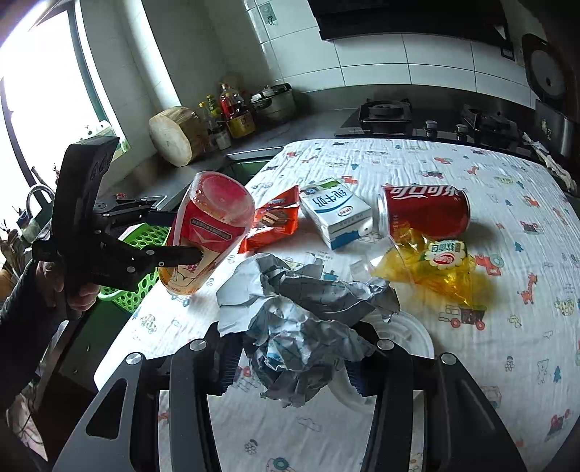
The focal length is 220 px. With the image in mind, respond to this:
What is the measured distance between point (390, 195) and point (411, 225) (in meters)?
0.041

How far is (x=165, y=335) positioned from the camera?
0.253 metres

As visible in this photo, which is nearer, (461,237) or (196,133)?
(461,237)

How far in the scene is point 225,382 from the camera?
0.229 feet

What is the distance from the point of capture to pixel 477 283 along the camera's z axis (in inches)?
7.03

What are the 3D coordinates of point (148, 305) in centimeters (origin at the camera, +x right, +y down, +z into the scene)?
(-23.1, 9.5, 30.4)

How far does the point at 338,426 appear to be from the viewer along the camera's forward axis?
13.7cm

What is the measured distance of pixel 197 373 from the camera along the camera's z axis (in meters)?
0.061

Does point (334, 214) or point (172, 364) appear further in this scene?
point (334, 214)

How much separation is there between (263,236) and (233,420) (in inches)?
9.04

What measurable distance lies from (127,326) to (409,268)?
0.406m

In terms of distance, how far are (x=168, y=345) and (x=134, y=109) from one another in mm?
1240

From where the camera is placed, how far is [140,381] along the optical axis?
0.172 ft

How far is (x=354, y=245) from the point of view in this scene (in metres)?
0.275

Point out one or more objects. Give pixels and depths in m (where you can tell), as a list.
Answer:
- crumpled paper ball (305, 318): 0.075 m
- yellow plastic wrapper (434, 264): 0.164 m
- red cola can (425, 210): 0.207 m
- white lid (405, 337): 0.174 m
- white milk carton (338, 214): 0.260 m
- patterned tablecloth (471, 363)

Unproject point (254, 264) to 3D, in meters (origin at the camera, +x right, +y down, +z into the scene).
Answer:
(-0.016, 0.008, 0.103)

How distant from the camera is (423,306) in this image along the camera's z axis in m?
0.190
